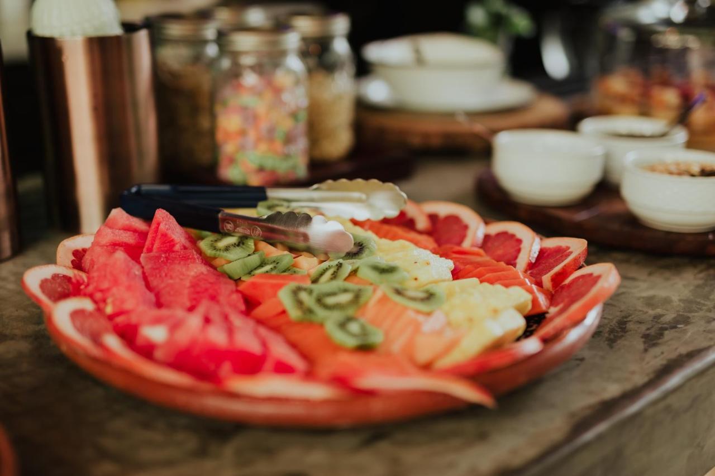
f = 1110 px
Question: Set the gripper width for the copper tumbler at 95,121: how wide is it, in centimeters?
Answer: The breadth of the copper tumbler at 95,121 is about 10.5 cm.

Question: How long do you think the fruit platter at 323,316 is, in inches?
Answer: The longest measurement of the fruit platter at 323,316 is around 15.5 in.

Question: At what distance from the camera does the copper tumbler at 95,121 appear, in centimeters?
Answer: The distance from the camera to the copper tumbler at 95,121 is 102.0 cm.

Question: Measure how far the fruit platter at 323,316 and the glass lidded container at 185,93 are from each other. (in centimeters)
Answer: The fruit platter at 323,316 and the glass lidded container at 185,93 are 46.6 cm apart.

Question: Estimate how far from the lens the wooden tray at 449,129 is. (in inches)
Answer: The camera is separated from the wooden tray at 449,129 by 53.3 in.

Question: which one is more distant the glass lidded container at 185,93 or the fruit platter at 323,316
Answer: Given the glass lidded container at 185,93 and the fruit platter at 323,316, the farther one from the lens is the glass lidded container.

